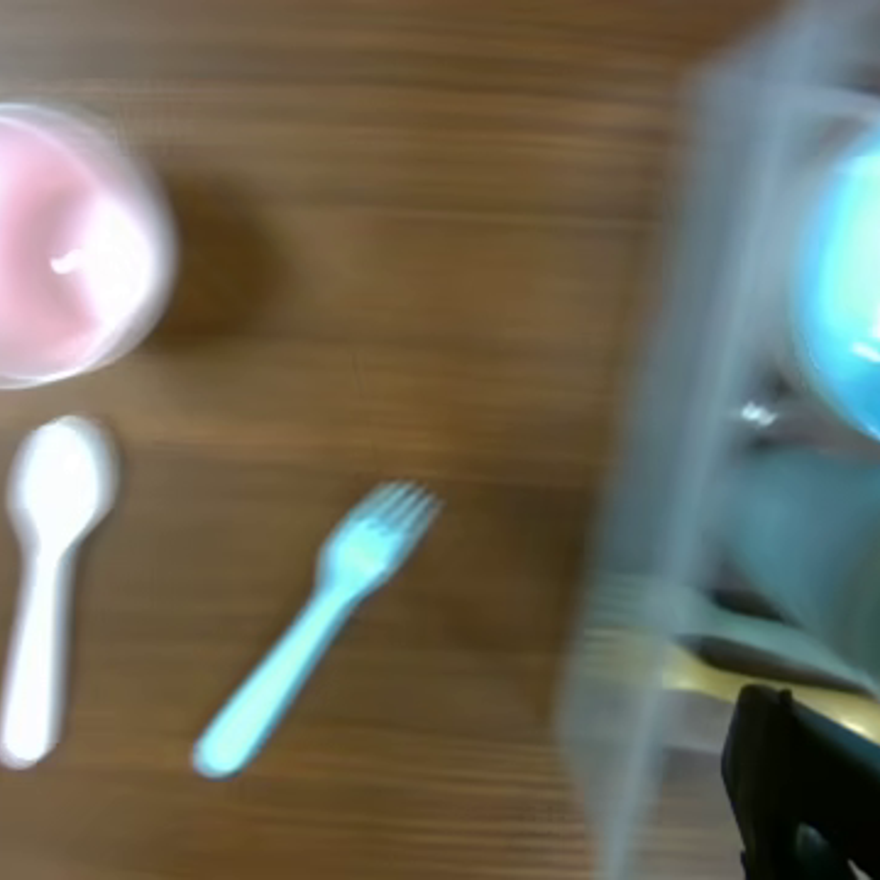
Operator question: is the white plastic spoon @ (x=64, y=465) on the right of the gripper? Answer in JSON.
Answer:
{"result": false}
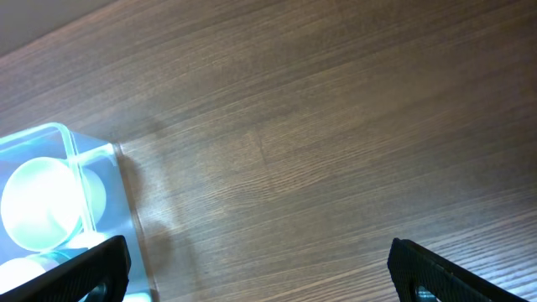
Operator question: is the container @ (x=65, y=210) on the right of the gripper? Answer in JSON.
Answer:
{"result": false}
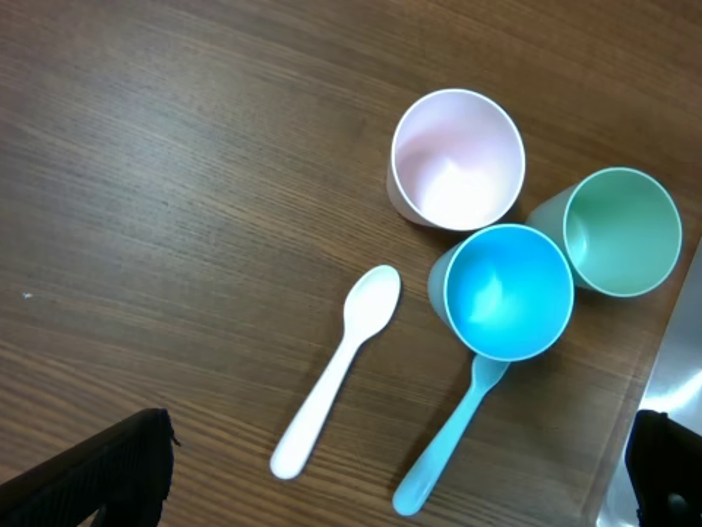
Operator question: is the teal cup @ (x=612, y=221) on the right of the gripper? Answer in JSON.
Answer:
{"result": true}
